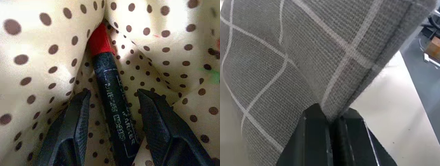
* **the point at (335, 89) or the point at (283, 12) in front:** The point at (335, 89).
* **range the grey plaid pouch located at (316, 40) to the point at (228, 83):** 8.1 cm.
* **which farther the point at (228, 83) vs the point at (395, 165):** The point at (228, 83).
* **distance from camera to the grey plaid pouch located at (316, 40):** 8.5 cm.
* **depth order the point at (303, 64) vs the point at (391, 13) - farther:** The point at (303, 64).
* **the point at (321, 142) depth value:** 6.5 cm.
